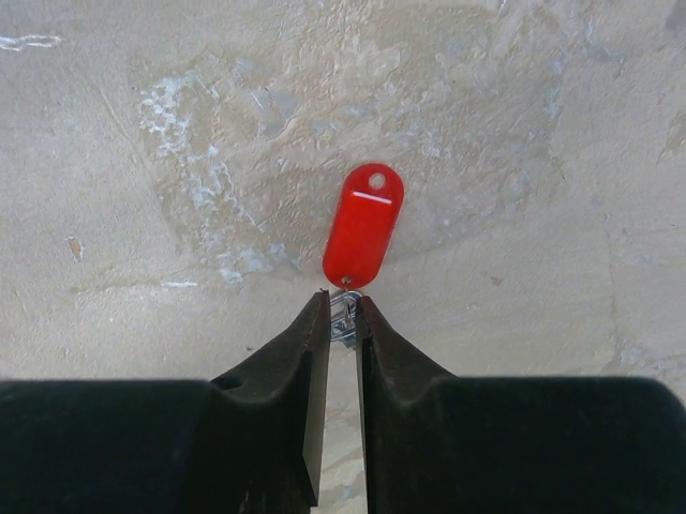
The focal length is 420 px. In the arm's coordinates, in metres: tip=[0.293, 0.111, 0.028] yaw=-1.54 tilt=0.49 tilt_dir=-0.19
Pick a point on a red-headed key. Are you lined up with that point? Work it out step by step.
Red-headed key: at (370, 202)
Where the gripper would land: (343, 290)
Error right in the image ≈ 0.010 m
Error up in the image ≈ 0.035 m
Image right, in the arm's axes = (cos(yaw), sin(yaw)) = (cos(-1.54), sin(-1.54)) = (0.031, -1.000)
Image up, in the arm's axes = (-sin(yaw), cos(yaw)) = (1.000, 0.031)
Move = error right * image right + error up * image up = 0.010 * (0.031, -1.000) + 0.035 * (1.000, 0.031) = (0.035, -0.009) m
Goal = tip + move = (0.293, 0.111) + (0.035, -0.009) = (0.328, 0.102) m
Distance to move = sqrt(0.035^2 + (-0.009)^2) = 0.036 m
Lined up (within 0.02 m)? 0.036 >= 0.02, so no
